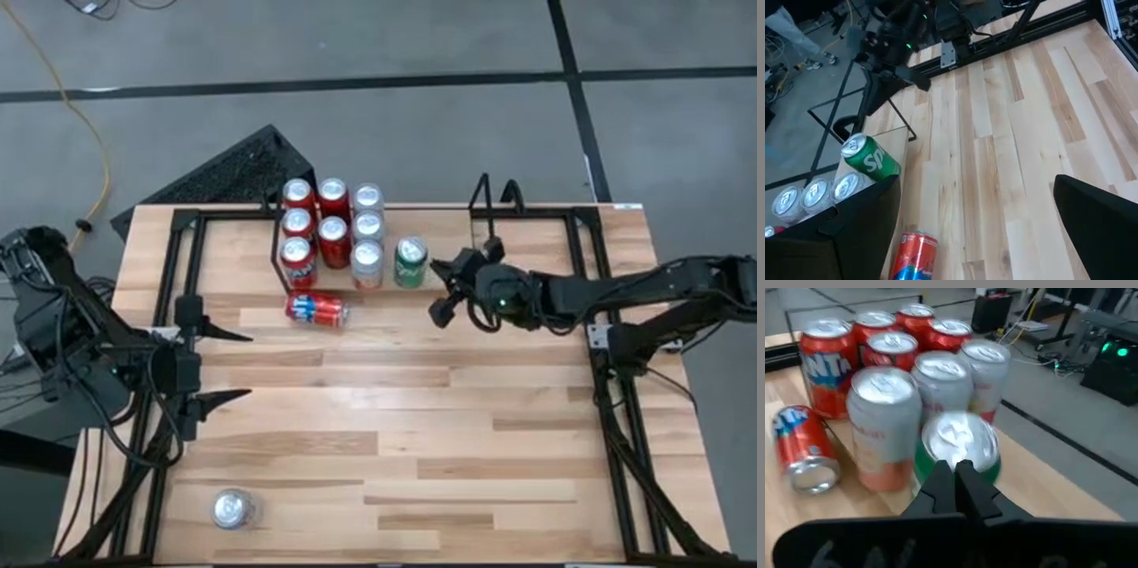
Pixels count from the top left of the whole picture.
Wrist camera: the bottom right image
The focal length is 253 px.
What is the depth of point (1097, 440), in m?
1.738
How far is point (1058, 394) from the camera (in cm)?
217.1
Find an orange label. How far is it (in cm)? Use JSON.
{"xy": [882, 428], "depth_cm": 21.4}
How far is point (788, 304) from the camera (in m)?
2.836
